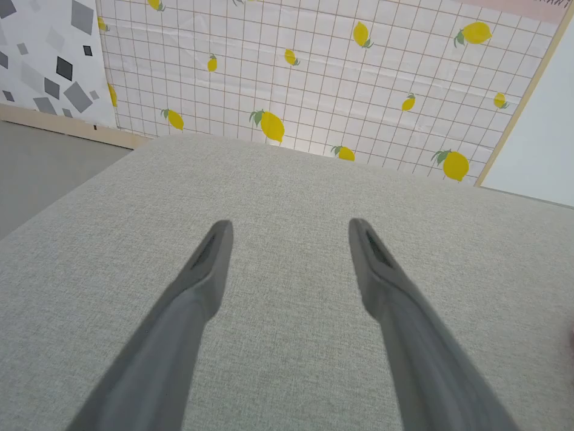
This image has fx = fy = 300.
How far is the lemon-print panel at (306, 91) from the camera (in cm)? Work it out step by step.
True size ~ 122.9 cm
Edges: (115, 91), (527, 91)
Apparent size = 527 - 115 = 412 px
Distance from the camera = focal length * true size / apparent size = 300 * 122.9 / 412 = 89.5 cm
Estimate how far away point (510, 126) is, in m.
0.81
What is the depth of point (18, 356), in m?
0.18
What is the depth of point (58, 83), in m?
1.01
